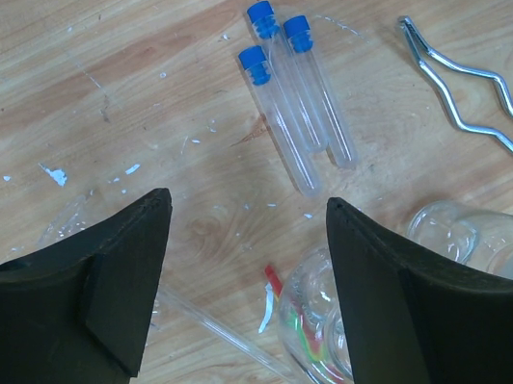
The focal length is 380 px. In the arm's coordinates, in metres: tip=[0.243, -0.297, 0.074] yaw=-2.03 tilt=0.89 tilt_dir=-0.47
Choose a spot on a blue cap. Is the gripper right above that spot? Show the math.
Blue cap: pixel (260, 9)
Going straight down, the gripper lands at: (247, 191)
Offset right in the picture: about 0.005 m
Offset up in the picture: about 0.096 m
Picture right, in the arm's axes = (cos(yaw), sin(yaw)) = (cos(-2.03), sin(-2.03)) = (-0.443, -0.896)
Picture up, in the arm's axes = (-sin(yaw), cos(yaw)) = (0.896, -0.443)
Move = offset right * picture right + offset up * picture up = 0.005 * (-0.443, -0.896) + 0.096 * (0.896, -0.443) = (0.084, -0.047) m
New position = tip + move = (0.243, -0.297) + (0.084, -0.047) = (0.327, -0.344) m
Length of the move = sqrt(0.084^2 + (-0.047)^2) = 0.096 m
Lined up (within 0.02 m)? 0.096 >= 0.02, so no
